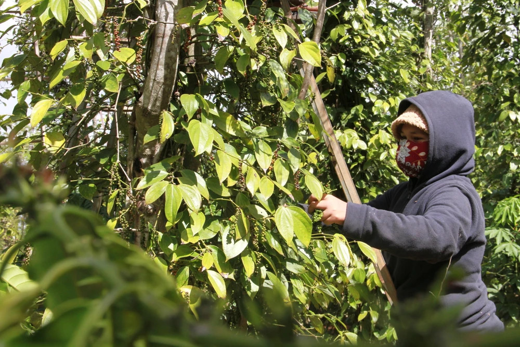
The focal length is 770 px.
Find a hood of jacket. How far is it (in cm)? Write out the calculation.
Pixel: (446, 134)
Opposite edges: (439, 90), (452, 174)
Size in the image = √((452 - 439)² + (174 - 90)²) = 85 px
Real size ≈ 29.4 cm
Distance = focal length × real size / size in the image = 770 × 29.4 / 85 = 266.3 cm
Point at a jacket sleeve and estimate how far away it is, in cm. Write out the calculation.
Pixel: (416, 229)
Opposite edges: (343, 231), (471, 222)
Size in the image = √((471 - 343)² + (231 - 222)²) = 128 px
Real size ≈ 39.2 cm
Distance = focal length × real size / size in the image = 770 × 39.2 / 128 = 235.8 cm
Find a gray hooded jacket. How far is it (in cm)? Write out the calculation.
Pixel: (434, 215)
Opposite edges: (430, 92), (464, 330)
Size in the image = √((464 - 430)² + (330 - 92)²) = 240 px
Real size ≈ 79.4 cm
Distance = focal length × real size / size in the image = 770 × 79.4 / 240 = 254.7 cm
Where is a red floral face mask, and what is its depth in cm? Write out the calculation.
Pixel: (412, 156)
Opposite edges: (408, 176), (414, 142)
Size in the image = √((414 - 408)² + (176 - 142)²) = 35 px
Real size ≈ 12.5 cm
Distance = focal length × real size / size in the image = 770 × 12.5 / 35 = 275.0 cm
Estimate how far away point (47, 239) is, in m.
1.17
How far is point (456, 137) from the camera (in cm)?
268.3
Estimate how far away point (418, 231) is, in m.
2.32
